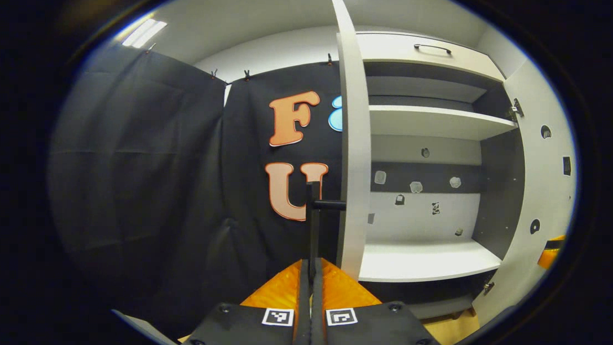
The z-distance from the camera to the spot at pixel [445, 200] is 0.491 m.
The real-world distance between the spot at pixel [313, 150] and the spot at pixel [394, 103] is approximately 0.399 m.
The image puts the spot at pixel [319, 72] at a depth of 0.717 m.
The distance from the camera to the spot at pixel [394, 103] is 0.549 m.
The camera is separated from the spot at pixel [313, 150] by 0.741 m.
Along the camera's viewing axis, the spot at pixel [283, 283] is 0.085 m out.
